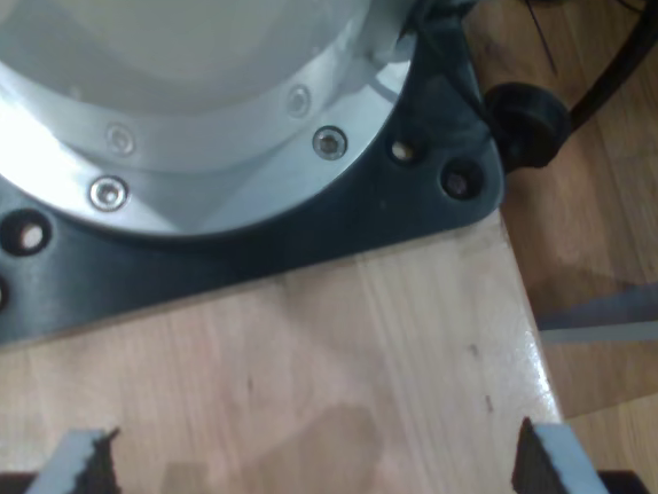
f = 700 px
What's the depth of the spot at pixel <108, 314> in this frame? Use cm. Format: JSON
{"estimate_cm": 17.1}
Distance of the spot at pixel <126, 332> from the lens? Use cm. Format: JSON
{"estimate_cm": 17.6}
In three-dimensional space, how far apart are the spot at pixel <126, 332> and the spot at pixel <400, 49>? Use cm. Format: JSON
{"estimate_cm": 9.5}
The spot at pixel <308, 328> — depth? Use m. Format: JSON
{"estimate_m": 0.182}
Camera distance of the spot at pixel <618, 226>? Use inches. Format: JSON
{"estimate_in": 37.8}
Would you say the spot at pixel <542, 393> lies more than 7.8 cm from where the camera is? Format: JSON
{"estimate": true}
